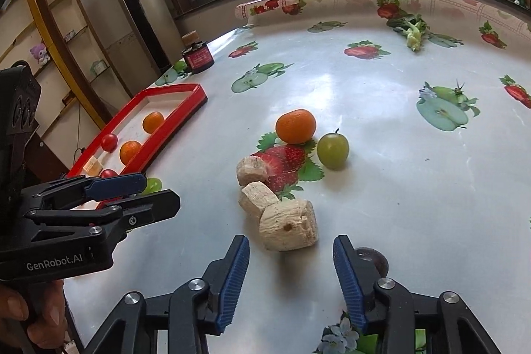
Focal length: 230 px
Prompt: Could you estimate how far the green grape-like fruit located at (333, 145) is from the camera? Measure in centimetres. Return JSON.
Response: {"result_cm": 17.0}

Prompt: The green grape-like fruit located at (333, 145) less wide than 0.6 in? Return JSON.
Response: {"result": false}

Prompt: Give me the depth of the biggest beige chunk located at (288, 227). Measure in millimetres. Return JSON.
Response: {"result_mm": 126}

